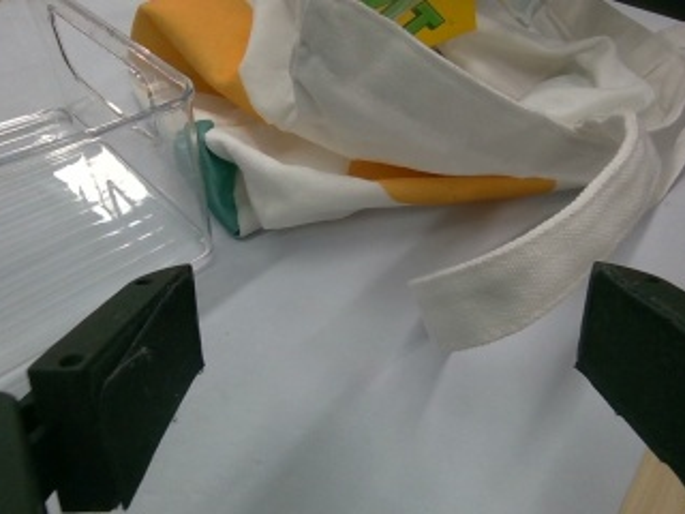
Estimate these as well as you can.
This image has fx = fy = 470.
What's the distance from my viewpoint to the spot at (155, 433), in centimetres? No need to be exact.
8
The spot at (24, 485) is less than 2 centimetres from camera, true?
Nope
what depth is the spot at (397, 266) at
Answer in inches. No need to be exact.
8
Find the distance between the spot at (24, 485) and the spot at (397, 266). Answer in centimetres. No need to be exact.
17
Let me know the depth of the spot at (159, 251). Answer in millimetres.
201
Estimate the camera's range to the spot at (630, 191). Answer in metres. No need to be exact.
0.12
